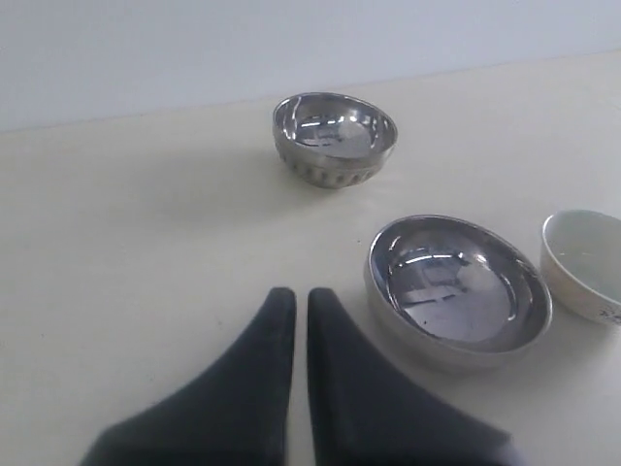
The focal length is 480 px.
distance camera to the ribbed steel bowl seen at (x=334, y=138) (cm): 58.6
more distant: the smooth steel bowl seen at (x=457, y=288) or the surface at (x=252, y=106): surface at (x=252, y=106)
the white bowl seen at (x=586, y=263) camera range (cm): 48.6
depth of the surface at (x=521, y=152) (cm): 64.9
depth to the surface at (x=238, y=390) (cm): 7.0
